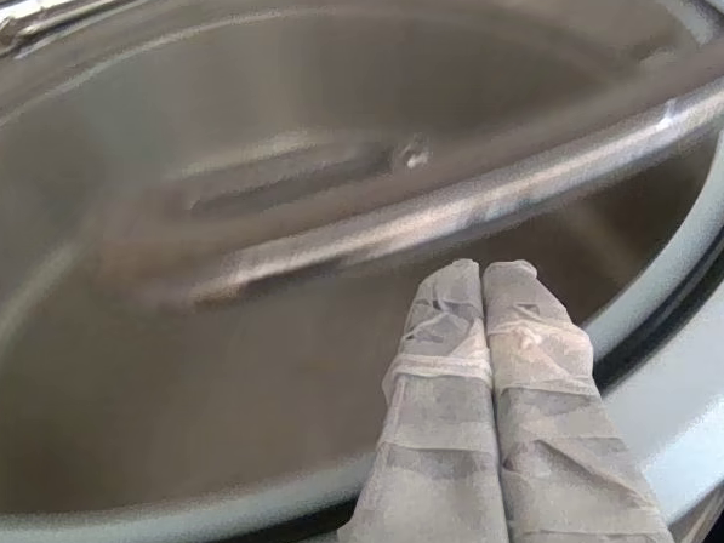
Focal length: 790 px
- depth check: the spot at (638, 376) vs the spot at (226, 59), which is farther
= spot at (226, 59)
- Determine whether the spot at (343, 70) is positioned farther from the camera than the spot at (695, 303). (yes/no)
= Yes.
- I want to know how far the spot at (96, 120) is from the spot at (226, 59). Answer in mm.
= 63
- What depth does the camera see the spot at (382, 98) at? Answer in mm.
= 364
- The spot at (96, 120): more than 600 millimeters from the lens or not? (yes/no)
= No.
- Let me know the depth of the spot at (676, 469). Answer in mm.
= 121
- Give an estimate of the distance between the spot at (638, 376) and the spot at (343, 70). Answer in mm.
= 261
